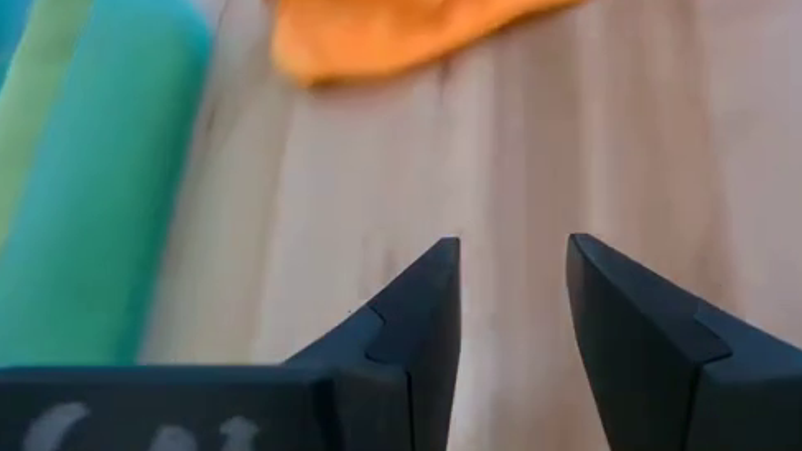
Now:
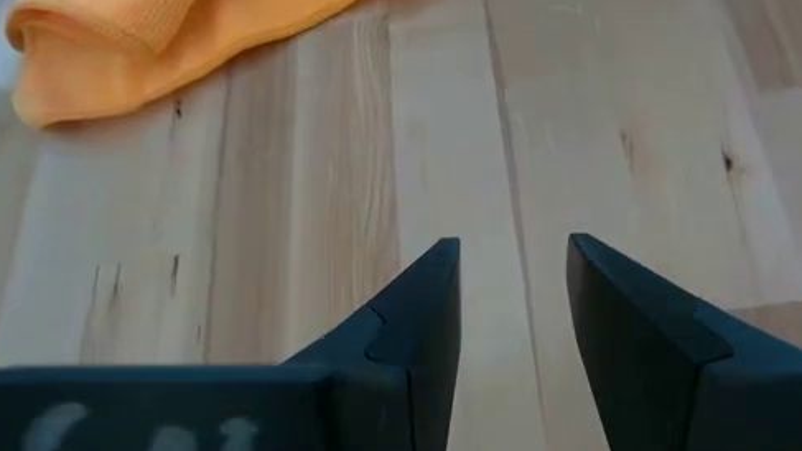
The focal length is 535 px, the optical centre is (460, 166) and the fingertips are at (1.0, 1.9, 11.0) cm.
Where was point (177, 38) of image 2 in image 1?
out of view
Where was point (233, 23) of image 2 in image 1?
out of view
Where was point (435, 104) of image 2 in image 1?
[762, 89]
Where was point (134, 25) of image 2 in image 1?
out of view
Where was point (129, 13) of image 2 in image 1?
out of view
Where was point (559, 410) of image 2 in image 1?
out of view
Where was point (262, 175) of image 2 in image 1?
[552, 154]
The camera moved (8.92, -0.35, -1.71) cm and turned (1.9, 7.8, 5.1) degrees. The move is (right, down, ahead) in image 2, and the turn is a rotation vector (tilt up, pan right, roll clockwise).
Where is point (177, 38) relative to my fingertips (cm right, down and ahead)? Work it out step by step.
In image 1: out of view, so can't triangulate
Depth by eye ≈ 25.0 cm
Right of the camera ≈ -13.4 cm
Down from the camera ≈ -6.0 cm
Offset = (right, down, depth) − fingertips = (-13.4, -6.0, 25.0) − (1.0, 1.9, 11.0) = (-14.4, -7.9, 14.0) cm
Between the fingers? no
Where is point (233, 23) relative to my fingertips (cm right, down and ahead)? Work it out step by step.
In image 1: out of view, so can't triangulate
Depth by eye ≈ 25.0 cm
Right of the camera = (x − centre x) × depth ÷ focal length = (233 − 460) × 25.0 ÷ 535 = -10.6 cm
Down from the camera = (y − centre y) × depth ÷ focal length = (23 − 166) × 25.0 ÷ 535 = -6.7 cm
Offset = (right, down, depth) − fingertips = (-10.6, -6.7, 25.0) − (1.0, 1.9, 11.0) = (-11.6, -8.6, 14.0) cm
Between the fingers? no
